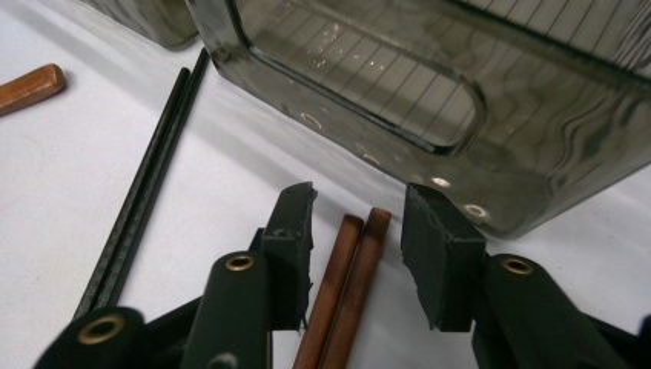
Along the camera's viewing axis, the spot at pixel (306, 103) is 13 cm out.
Checking the spot at pixel (148, 268) against the spot at pixel (450, 154), the farther from the camera turns out to be the spot at pixel (148, 268).
The camera's distance to the spot at pixel (458, 109) comes out to 14 cm.
The camera's distance to the spot at pixel (208, 239) comes out to 12 cm.
A straight line from the spot at pixel (148, 268) to the spot at pixel (238, 28) would be 9 cm long.
The vector from the spot at pixel (306, 103) to the spot at pixel (450, 154) has a length of 6 cm.
The estimated distance from the spot at pixel (458, 109) to the spot at pixel (208, 239) is 11 cm.
The spot at pixel (238, 28) lies at roughly 11 cm from the camera.
